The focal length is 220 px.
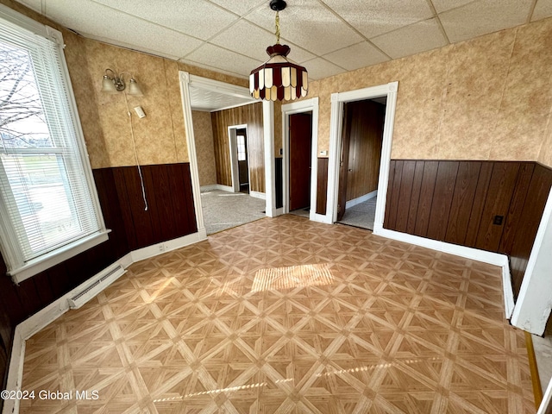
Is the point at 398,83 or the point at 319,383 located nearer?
the point at 319,383

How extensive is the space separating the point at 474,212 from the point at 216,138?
6869 mm

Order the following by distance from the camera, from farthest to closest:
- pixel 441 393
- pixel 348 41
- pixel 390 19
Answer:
pixel 348 41, pixel 390 19, pixel 441 393

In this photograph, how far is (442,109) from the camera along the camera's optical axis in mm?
2736

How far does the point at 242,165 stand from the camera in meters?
7.99

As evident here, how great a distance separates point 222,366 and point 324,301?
1.03 meters

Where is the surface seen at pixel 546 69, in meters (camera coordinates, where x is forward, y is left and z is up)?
(2.13, -2.64, 1.34)

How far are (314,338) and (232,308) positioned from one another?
77cm

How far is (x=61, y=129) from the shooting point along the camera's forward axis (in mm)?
2051

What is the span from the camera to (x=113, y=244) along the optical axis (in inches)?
102

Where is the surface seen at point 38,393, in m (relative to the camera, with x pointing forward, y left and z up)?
(1.31, 1.42, -1.11)

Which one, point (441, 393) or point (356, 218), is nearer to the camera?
point (441, 393)

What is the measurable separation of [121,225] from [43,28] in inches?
76.5

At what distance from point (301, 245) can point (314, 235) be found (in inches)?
17.1

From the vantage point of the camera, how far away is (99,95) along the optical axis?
239 centimetres

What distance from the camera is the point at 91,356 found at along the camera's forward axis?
1544 mm

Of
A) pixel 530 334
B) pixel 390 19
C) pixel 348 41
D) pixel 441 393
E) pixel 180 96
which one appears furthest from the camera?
pixel 180 96

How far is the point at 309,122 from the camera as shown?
4812 millimetres

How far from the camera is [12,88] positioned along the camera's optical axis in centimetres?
166

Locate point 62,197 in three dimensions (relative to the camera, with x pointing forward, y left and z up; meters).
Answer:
(2.06, 2.01, 0.09)

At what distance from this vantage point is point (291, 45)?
2521mm

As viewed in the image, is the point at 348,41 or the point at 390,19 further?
the point at 348,41

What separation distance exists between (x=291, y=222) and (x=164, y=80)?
2972 mm
